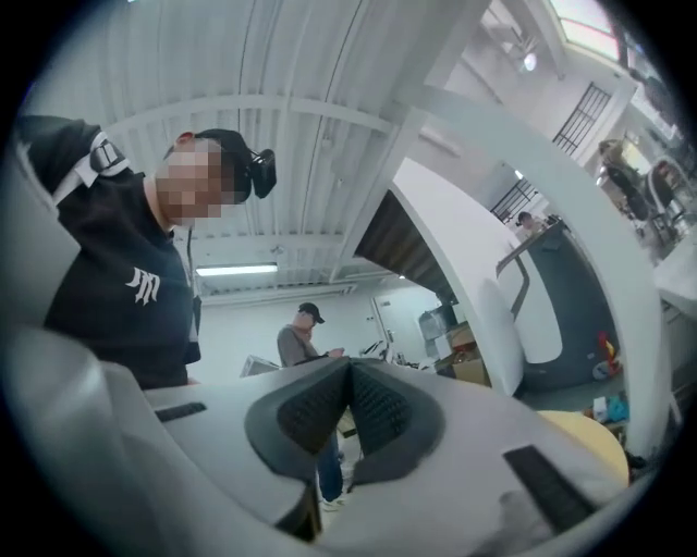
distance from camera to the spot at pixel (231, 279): 2.62 m
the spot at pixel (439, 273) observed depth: 2.55 m
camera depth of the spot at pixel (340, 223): 2.25 m
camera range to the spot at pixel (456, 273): 1.04 m
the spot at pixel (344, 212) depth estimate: 2.10 m
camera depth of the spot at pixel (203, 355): 2.22 m
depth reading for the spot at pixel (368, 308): 3.71 m
